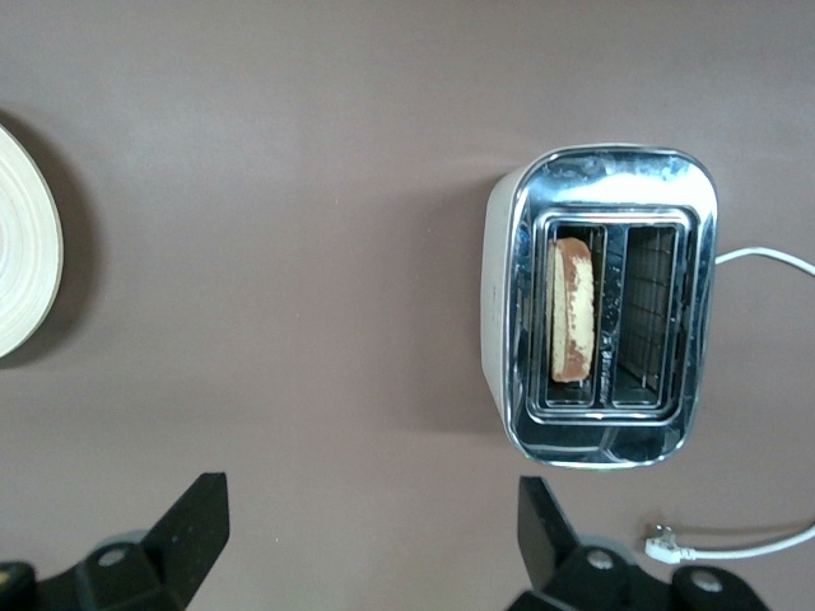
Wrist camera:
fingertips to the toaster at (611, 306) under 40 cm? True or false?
True.
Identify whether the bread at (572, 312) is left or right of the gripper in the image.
Right.
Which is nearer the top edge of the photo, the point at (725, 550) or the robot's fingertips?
The robot's fingertips.
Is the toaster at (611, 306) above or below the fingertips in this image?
Above.
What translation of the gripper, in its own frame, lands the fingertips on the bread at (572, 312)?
13.3 cm right / 3.2 cm up / 20.8 cm forward.
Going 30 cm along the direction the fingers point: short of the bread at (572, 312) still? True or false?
False.
